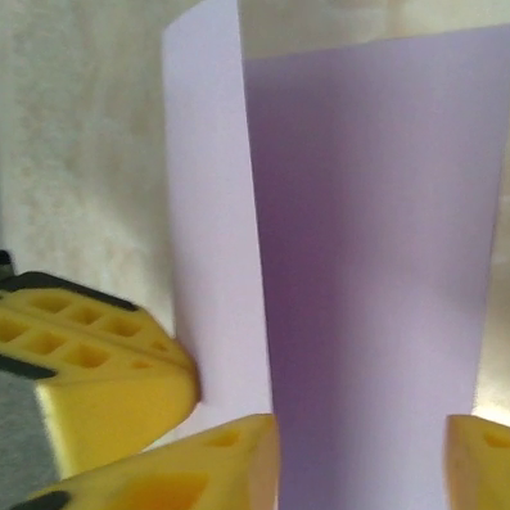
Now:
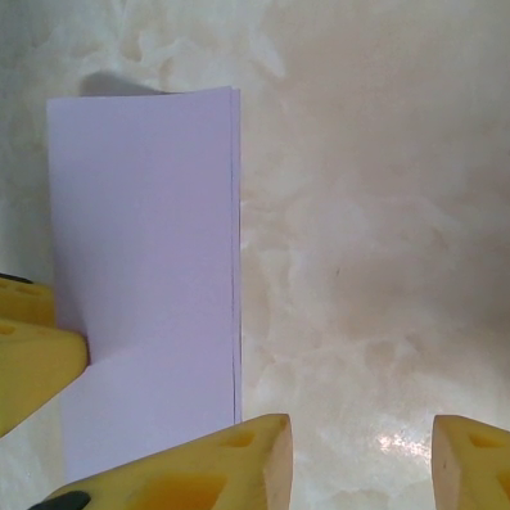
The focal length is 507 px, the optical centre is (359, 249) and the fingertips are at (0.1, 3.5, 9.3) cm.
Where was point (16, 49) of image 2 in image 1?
out of view
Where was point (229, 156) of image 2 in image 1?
[494, 127]
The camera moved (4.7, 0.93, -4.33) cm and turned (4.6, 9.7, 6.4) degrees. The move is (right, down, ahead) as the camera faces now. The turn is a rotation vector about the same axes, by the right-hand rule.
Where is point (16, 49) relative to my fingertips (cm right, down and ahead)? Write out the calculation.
Same point in image 1: out of view, so can't triangulate
Depth ≈ 23.2 cm
Right of the camera ≈ -16.0 cm
Down from the camera ≈ -9.3 cm
From the fingertips = (right, down, depth) − fingertips = (-16.0, -9.3, 23.2) − (0.1, 3.5, 9.3) = (-16.1, -12.8, 13.9) cm
Between the fingers? no
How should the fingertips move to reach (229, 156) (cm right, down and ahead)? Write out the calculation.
Same point in image 1: (494, 127)
Lens distortion: small
With the camera's turn undone = (494, 127) rotated by (-4.6, -9.7, -6.4) degrees = (392, 163)
Parallax in x = 392 − 229 = 163 px
Pixels from centre = 392 − 359 = 33 px
Depth = (focal length × move right − pixels from centre × move ahead) ÷ parallax = (507 × 4.7 − 33 × (-4.33)) ÷ 163 = (2382.9 − (-142.89)) ÷ 163 = 2525.79 ÷ 163 = 15.5 cm
Right of the camera = (x − centre x) × depth ÷ focal length = (229 − 359) × 15.5 ÷ 507 = -4.0 cm
Down from the camera = (y − centre y) × depth ÷ focal length = (156 − 249) × 15.5 ÷ 507 = -2.8 cm
From the fingertips = (right, down, depth) − fingertips = (-4.0, -2.8, 15.5) − (0.1, 3.5, 9.3) = (-4.1, -6.3, 6.2) cm
Between the fingers? no
